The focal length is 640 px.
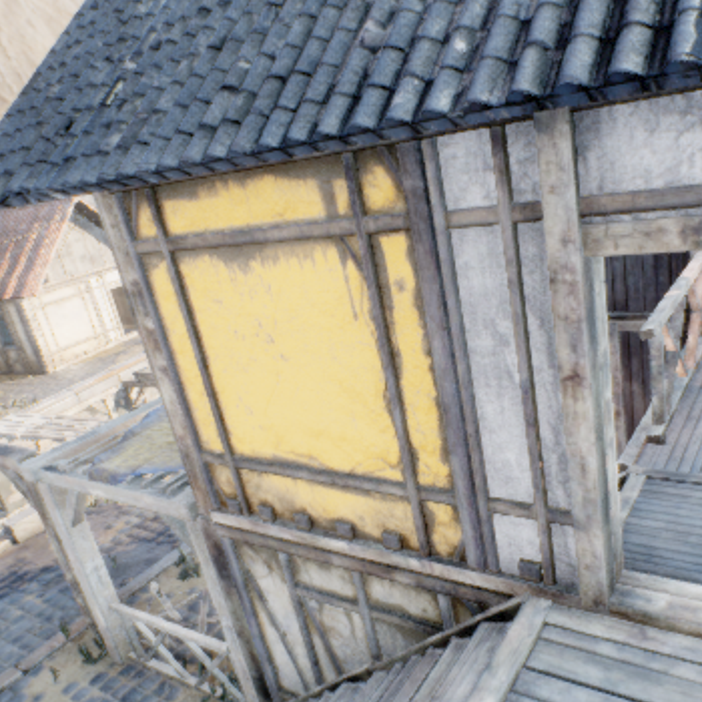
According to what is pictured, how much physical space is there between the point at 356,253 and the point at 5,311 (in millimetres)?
24787

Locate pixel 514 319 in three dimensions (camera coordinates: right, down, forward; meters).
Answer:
(0.89, -0.16, 3.34)

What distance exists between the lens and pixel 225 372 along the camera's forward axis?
503 cm

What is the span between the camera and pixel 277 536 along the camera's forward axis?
5313 mm

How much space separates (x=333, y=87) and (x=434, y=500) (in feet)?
8.31

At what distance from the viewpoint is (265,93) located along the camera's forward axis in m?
3.40

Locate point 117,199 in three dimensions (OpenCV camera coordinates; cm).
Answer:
(-166, -109, 500)

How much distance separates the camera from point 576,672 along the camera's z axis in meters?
3.22

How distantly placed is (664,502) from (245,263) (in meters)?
3.55

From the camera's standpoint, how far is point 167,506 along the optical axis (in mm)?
6509

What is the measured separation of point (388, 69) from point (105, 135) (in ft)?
7.33

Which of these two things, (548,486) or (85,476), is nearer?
(548,486)

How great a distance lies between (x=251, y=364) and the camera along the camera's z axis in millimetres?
4819

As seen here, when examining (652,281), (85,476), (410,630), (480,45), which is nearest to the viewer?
(480,45)

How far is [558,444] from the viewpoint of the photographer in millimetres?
3474

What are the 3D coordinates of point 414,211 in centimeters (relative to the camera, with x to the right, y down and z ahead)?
(36, -75, 350)

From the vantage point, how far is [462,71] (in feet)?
8.68

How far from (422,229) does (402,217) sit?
14 cm

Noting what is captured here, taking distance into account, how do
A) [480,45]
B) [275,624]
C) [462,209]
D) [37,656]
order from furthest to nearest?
[37,656] > [275,624] > [462,209] > [480,45]

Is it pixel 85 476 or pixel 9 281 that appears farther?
pixel 9 281

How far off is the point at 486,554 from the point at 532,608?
0.46m

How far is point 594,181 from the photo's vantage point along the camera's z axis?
2889mm

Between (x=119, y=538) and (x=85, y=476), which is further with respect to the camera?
(x=119, y=538)
